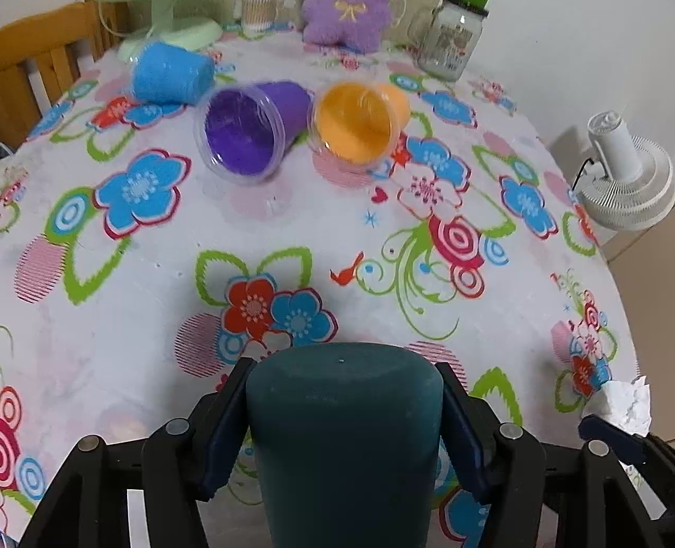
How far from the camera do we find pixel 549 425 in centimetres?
18.4

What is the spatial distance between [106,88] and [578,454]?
1.691 feet

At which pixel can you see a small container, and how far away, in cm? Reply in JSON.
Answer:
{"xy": [258, 9], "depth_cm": 38.5}

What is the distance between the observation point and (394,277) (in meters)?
0.22

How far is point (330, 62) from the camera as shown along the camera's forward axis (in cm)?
37.8

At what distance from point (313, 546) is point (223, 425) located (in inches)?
2.10

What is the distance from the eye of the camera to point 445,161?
30.1cm

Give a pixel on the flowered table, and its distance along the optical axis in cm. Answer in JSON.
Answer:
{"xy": [285, 228], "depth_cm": 22.3}

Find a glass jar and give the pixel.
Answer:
[453,39]

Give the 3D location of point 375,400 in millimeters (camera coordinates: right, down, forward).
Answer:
(10, 33, 78)

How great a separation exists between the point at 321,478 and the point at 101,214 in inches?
9.49

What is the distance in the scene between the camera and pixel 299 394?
80mm

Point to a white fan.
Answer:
(626, 176)

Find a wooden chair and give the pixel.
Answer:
(23, 55)

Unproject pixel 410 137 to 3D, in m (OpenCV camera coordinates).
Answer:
(0.076, -0.144, 0.312)

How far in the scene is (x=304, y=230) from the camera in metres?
0.23

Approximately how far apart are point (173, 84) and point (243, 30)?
277 mm

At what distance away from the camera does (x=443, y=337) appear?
20.4cm

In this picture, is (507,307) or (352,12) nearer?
(507,307)

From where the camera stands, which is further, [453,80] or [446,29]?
[453,80]

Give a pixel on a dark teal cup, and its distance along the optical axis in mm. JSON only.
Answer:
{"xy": [345, 460], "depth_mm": 76}

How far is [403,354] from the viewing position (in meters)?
0.10

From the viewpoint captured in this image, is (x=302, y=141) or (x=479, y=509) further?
(x=302, y=141)
